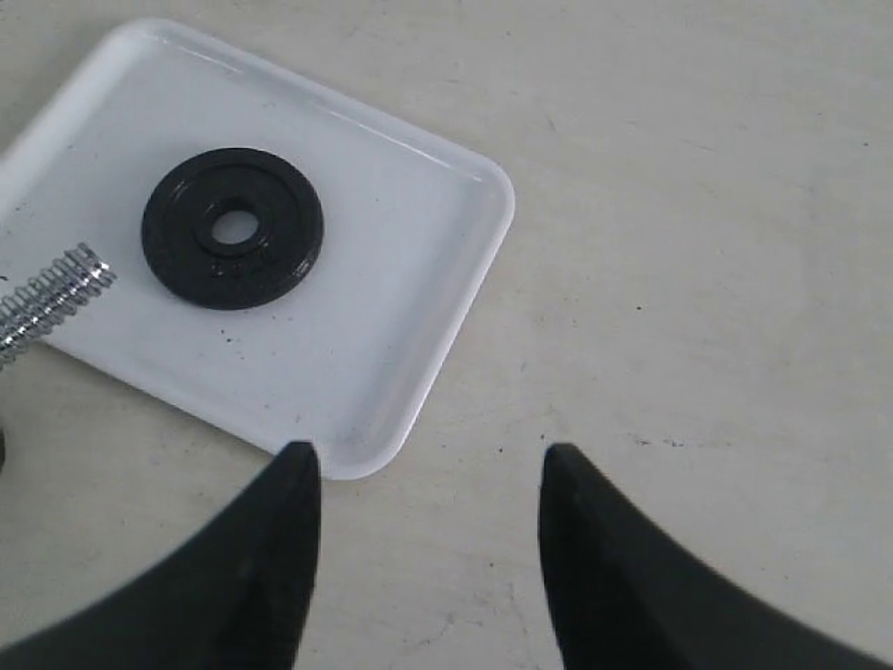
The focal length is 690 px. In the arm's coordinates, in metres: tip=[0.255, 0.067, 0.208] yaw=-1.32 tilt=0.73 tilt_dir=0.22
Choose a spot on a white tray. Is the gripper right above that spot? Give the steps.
White tray: pixel (332, 366)
Where the gripper would land: (418, 545)
Offset right in the picture ~ -0.046 m
Offset up in the picture ~ 0.084 m
Picture right, in the arm's axes = (cos(yaw), sin(yaw)) = (cos(-1.32), sin(-1.32)) = (0.248, -0.969)
Picture up, in the arm's axes = (-sin(yaw), cos(yaw)) = (0.969, 0.248)
Move = offset right * picture right + offset up * picture up = -0.046 * (0.248, -0.969) + 0.084 * (0.969, 0.248) = (0.070, 0.065) m
Goal = tip + move = (0.255, 0.067) + (0.070, 0.065) = (0.325, 0.132) m
Length of the move = sqrt(0.070**2 + 0.065**2) = 0.096 m
Lined up (within 0.02 m)? 0.096 >= 0.02, so no
